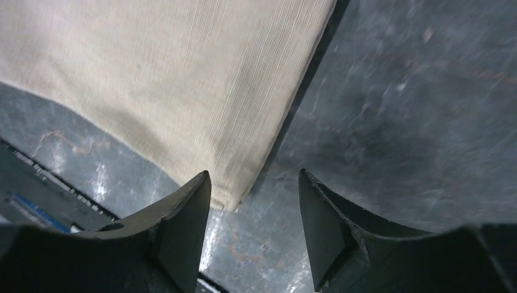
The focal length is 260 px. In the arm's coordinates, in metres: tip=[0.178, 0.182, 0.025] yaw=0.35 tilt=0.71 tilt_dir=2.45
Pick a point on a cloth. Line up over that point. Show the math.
Cloth: pixel (178, 71)
Where the gripper would land: (265, 167)
Offset right in the picture ≈ -0.061 m
Offset up in the picture ≈ 0.056 m
Picture right, in the arm's axes = (cos(yaw), sin(yaw)) = (cos(0.35), sin(0.35)) = (0.939, 0.343)
Picture up, in the arm's axes = (-sin(yaw), cos(yaw)) = (-0.343, 0.939)
Move = offset right × picture right + offset up × picture up = -0.061 × (0.939, 0.343) + 0.056 × (-0.343, 0.939) = (-0.076, 0.032) m
New position = tip + move = (0.178, 0.182) + (-0.076, 0.032) = (0.102, 0.214) m
Length of the move = √((-0.076)² + 0.032²) = 0.082 m
Lined up already (within 0.02 m)? 0.082 ≥ 0.02, so no
